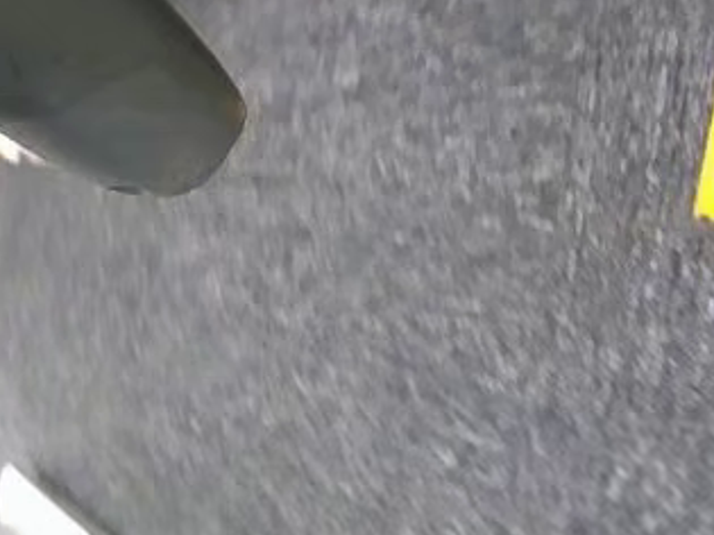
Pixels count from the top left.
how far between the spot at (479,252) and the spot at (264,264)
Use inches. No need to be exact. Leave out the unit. 9
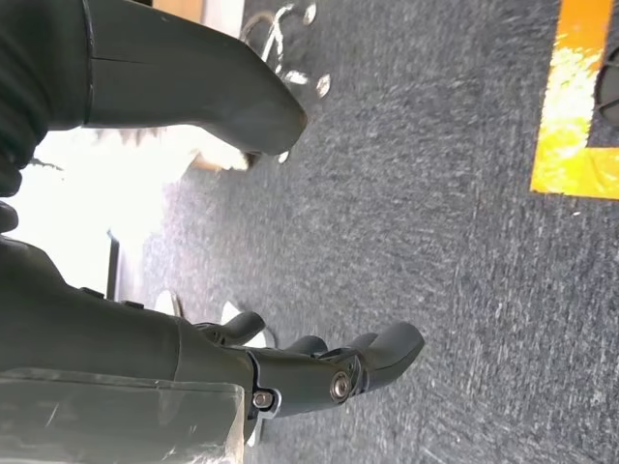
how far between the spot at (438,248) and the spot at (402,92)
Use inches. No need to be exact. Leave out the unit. 11
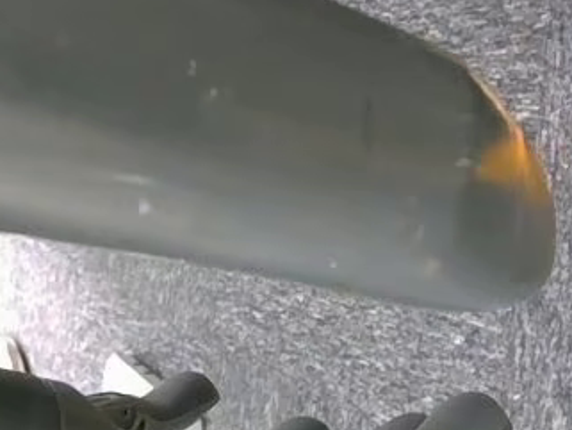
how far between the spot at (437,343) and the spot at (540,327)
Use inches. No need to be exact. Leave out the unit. 4
